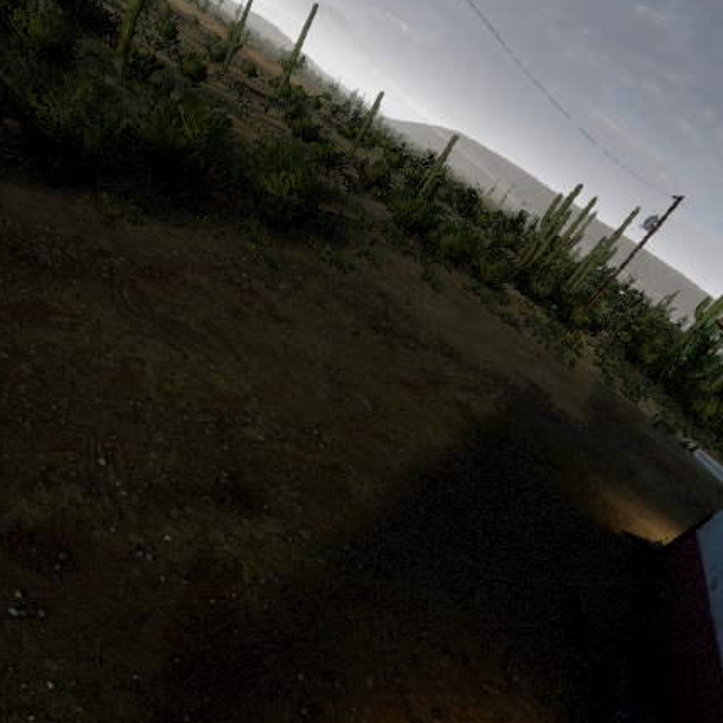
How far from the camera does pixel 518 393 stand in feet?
45.2

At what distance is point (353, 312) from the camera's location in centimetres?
1221

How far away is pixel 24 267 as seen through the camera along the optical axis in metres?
6.70

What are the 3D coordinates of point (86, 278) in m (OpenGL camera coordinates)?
(-3.66, 1.06, -7.24)

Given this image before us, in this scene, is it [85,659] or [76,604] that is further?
[76,604]

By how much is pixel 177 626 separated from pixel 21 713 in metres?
1.11

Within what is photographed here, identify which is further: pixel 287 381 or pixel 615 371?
pixel 615 371

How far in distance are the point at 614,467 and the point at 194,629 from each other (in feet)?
39.2

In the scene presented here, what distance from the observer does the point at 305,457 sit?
639 centimetres

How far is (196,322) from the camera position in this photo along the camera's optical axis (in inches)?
306

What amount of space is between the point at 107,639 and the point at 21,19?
19.1 m

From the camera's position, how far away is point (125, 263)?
8228 mm

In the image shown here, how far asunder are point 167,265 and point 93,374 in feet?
12.6

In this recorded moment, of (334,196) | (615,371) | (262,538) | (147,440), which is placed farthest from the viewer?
(615,371)

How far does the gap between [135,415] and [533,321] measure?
22131 millimetres

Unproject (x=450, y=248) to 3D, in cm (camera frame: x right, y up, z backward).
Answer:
(374, 464, -2374)

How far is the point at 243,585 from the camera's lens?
4324mm

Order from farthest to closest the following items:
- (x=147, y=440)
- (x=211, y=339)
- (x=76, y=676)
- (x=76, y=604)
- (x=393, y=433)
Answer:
(x=393, y=433)
(x=211, y=339)
(x=147, y=440)
(x=76, y=604)
(x=76, y=676)

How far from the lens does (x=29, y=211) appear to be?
8.17 m

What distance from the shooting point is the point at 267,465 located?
5.85 meters

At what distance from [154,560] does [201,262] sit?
272 inches

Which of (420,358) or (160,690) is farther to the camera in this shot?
(420,358)

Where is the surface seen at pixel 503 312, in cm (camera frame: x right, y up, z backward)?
(571, 185, -2247)
